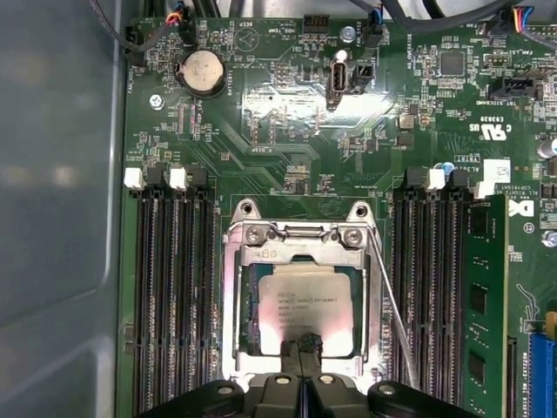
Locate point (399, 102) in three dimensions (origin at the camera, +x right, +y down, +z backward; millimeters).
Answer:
(60, -55, -171)

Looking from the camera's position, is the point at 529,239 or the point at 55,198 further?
the point at 529,239

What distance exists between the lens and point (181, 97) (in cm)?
17.3

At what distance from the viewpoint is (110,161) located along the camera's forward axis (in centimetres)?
16.6

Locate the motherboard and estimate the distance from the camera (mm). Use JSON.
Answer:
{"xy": [287, 148], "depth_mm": 171}

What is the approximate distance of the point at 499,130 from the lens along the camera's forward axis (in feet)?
0.555

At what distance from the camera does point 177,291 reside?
0.168 m

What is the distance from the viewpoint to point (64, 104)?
132 millimetres

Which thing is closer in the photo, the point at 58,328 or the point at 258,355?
the point at 58,328

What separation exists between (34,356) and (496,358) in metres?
0.175

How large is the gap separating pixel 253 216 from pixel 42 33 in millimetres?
108

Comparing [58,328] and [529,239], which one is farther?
[529,239]

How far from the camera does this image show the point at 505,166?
6.64 inches

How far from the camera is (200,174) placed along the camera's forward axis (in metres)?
0.155

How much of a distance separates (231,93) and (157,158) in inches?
1.93

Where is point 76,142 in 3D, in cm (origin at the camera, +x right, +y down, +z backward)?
(-8.2, -2.9, -13.9)

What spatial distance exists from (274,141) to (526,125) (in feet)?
0.411

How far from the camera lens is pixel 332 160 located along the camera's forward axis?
0.560ft
